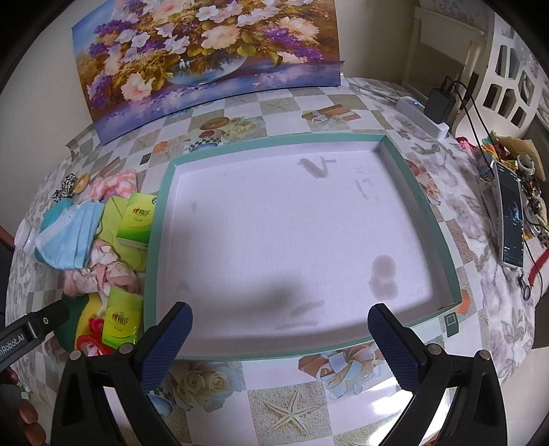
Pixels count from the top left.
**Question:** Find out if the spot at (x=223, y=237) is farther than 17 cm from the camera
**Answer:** Yes.

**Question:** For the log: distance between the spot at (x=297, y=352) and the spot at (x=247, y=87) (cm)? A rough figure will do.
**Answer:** About 46 cm apart.

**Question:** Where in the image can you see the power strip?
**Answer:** (x=422, y=116)

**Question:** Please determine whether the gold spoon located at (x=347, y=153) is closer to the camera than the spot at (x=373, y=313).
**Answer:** I can't answer that: there isn't a gold spoon in the photo.

